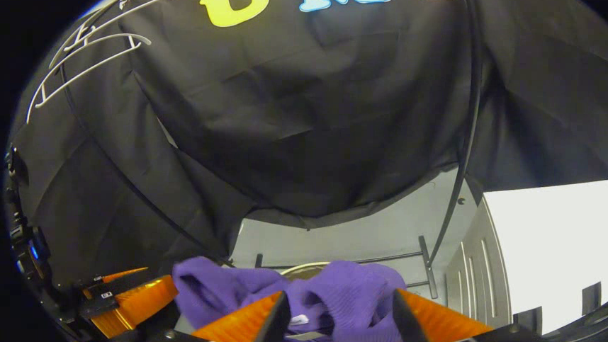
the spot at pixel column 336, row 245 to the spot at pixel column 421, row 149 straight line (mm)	802
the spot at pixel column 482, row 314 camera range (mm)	280
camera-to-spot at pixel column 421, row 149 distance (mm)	978
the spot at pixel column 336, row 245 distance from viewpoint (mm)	1295
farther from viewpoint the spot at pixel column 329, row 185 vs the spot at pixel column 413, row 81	spot at pixel column 329, row 185
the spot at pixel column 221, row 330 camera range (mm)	81
